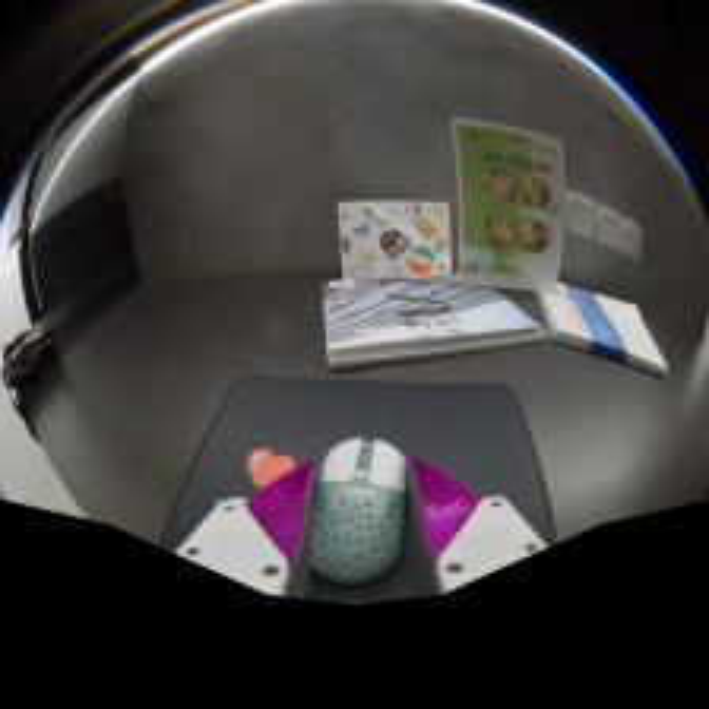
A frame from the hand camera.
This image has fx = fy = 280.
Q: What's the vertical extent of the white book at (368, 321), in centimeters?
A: 2.3
